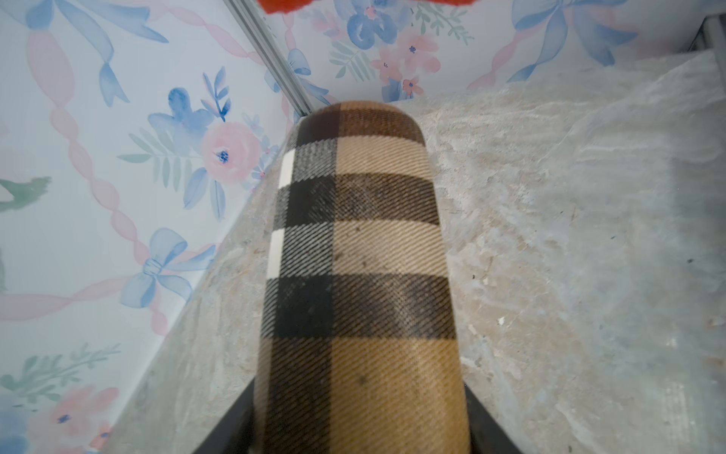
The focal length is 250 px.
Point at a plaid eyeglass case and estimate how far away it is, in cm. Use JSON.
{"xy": [362, 274], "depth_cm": 6.9}
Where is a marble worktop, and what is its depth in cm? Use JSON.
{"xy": [569, 235], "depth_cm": 28.0}
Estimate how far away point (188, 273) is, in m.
0.530
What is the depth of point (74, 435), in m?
0.412
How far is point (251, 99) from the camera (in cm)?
60.7
